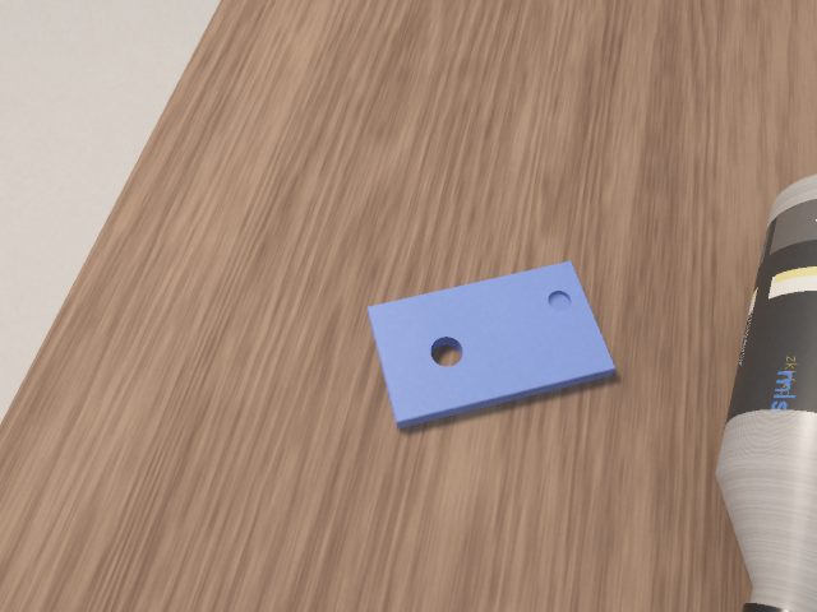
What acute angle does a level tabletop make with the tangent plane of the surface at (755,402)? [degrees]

66

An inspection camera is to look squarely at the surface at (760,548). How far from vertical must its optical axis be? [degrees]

69

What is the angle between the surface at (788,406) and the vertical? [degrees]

47

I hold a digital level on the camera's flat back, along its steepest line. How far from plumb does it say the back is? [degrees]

63

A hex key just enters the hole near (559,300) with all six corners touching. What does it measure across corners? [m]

0.01

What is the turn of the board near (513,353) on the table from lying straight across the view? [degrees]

14

